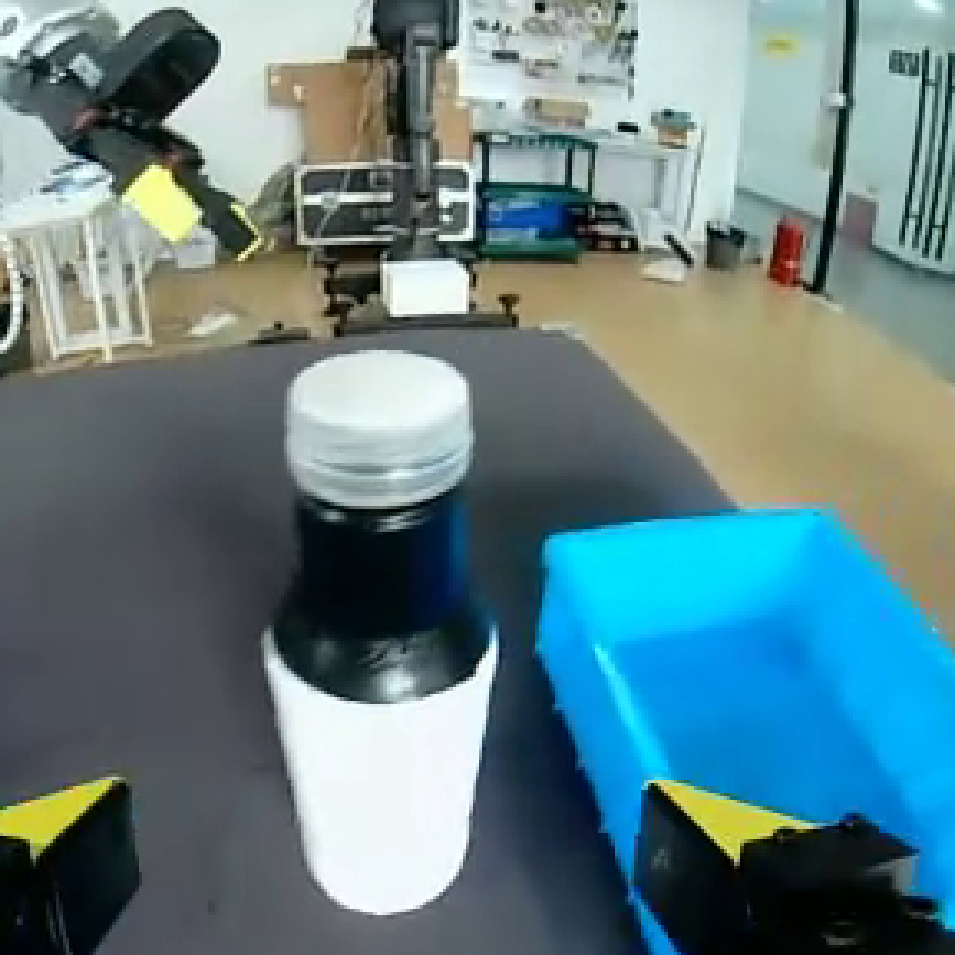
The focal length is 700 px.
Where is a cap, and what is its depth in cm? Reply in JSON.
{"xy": [378, 421], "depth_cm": 13.9}
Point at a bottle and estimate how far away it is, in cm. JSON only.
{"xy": [378, 642], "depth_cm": 16.5}
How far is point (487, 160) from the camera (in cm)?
360.1
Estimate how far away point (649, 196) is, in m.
4.119
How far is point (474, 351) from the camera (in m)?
0.672
